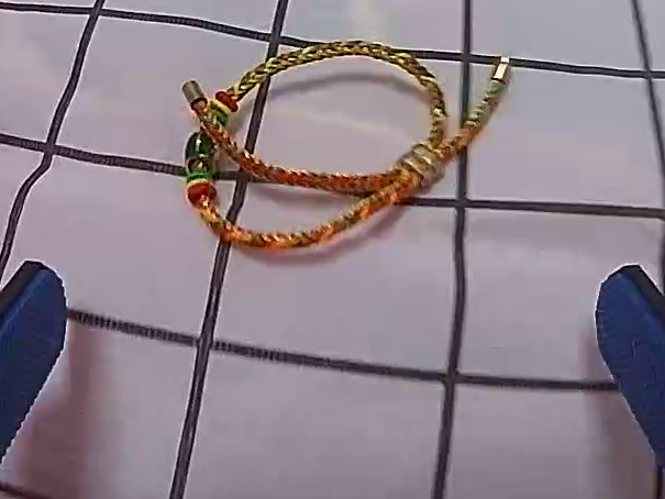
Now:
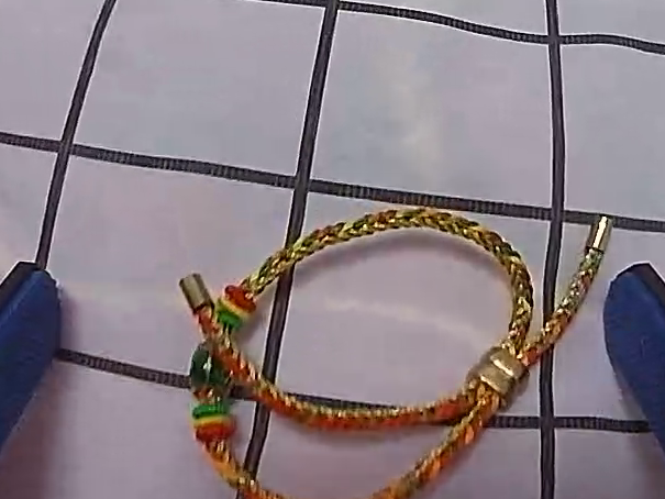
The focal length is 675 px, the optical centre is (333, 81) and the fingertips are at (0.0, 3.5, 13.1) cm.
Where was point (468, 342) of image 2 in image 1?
[397, 140]
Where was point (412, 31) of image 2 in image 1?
out of view
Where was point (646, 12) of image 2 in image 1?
out of view
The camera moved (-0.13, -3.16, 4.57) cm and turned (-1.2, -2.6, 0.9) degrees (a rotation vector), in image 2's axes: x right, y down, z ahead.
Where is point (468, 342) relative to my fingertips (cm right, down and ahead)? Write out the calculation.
Match in image 1: (397, 140)
Lens distortion: large, but it mostly cancels out here
Corrected for the turn = (397, 140) rotated by (1.2, 2.6, -0.9) degrees = (429, 125)
Parallax in y = 125 - 342 = -217 px
Pixels from centre = 125 - 81 = 44 px
Depth = (focal length * move down - pixels from centre * move ahead) / parallax = (675 * (-3.16) - 44 * 4.57) / (-217) = (-2133 - 201.08) / (-217) = -2334.08 / (-217) = 10.8 cm
Right of the camera ~ 2.3 cm
Down from the camera ~ 4.4 cm
Offset = (right, down, depth) - fingertips = (2.3, 4.4, 10.8) - (0.0, 3.5, 13.1) = (2.3, 0.9, -2.3) cm
Between the fingers? maybe
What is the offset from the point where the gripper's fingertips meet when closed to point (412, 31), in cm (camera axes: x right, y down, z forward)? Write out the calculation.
Match in image 1: out of view, so can't triangulate
Depth by eye ~ 13.7 cm
Right of the camera = (x - centre x) * depth / focal length = (412 - 333) * 13.7 / 675 = 1.6 cm
Down from the camera = (y - centre y) * depth / focal length = (31 - 81) * 13.7 / 675 = -1.0 cm
Offset = (right, down, depth) - fingertips = (1.6, -1.0, 13.7) - (0.0, 3.5, 13.1) = (1.6, -4.5, 0.6) cm
Between the fingers? no
